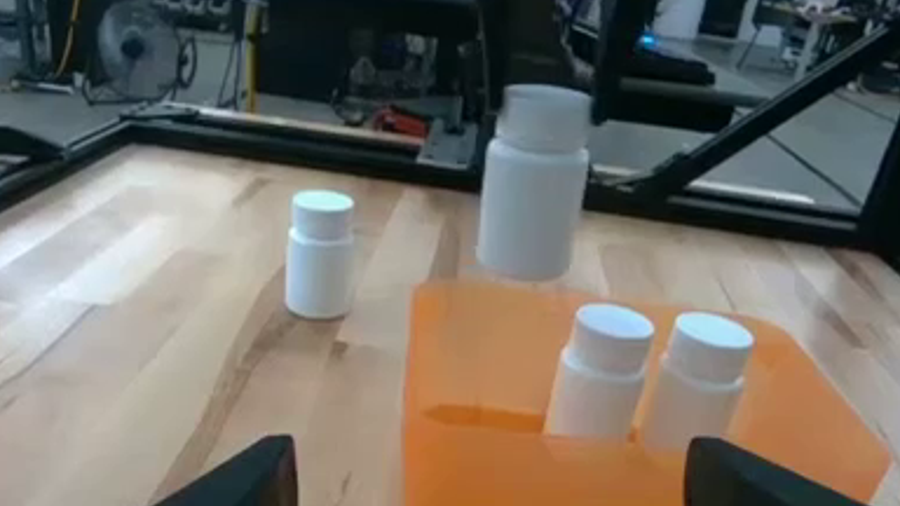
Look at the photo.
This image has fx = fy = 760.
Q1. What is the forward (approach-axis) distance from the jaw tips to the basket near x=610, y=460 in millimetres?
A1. 145 millimeters.

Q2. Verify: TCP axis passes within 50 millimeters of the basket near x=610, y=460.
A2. No.

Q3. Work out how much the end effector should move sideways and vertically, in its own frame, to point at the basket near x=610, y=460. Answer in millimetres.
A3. 56 millimeters right, 79 millimeters down.

